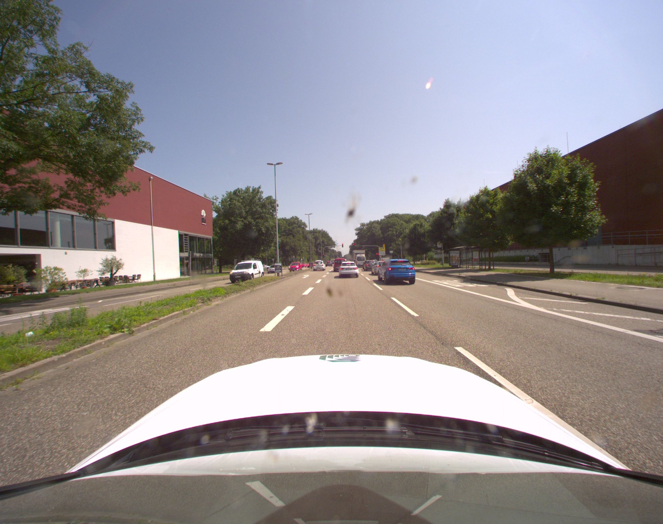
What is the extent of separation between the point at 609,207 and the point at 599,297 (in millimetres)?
23446

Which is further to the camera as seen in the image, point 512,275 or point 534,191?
point 512,275

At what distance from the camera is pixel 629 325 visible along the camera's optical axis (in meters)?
5.54

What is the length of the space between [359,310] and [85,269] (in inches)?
1204

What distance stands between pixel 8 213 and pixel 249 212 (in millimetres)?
33369

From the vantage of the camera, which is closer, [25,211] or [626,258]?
[25,211]

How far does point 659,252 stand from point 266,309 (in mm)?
28668

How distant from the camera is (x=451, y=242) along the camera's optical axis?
99.0 ft

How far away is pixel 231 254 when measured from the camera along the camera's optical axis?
61530 millimetres

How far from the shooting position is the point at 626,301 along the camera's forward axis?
25.5 feet

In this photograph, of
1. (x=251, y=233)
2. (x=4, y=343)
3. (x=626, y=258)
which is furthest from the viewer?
(x=251, y=233)

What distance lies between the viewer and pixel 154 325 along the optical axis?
599 centimetres

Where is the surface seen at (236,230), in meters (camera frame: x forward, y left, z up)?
(40.45, 16.20, 4.85)

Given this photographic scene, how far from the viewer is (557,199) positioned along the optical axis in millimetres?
15163

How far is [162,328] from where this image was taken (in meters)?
5.86

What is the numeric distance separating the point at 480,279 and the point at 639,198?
1795cm

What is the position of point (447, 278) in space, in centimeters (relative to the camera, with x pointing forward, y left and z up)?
(1900, -851, -139)

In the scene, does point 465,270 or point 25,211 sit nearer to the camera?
point 25,211

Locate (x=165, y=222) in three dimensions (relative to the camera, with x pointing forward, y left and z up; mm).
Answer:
(35968, 24745, 5435)

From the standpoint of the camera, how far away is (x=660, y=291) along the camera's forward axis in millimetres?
8673

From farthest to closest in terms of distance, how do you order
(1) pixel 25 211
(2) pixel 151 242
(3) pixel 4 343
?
(2) pixel 151 242, (1) pixel 25 211, (3) pixel 4 343

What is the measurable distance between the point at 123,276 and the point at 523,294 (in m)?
36.2

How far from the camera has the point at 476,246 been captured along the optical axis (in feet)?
87.0
